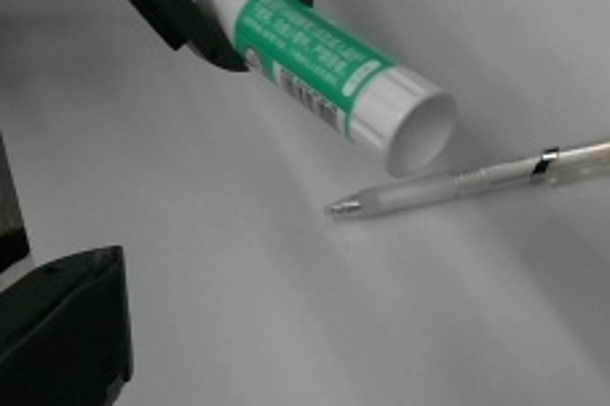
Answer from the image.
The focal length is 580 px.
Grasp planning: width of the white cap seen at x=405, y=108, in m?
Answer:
0.026 metres
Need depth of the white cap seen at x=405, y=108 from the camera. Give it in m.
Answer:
Around 0.141 metres.
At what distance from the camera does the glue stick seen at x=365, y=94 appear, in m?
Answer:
0.146 metres from the camera.
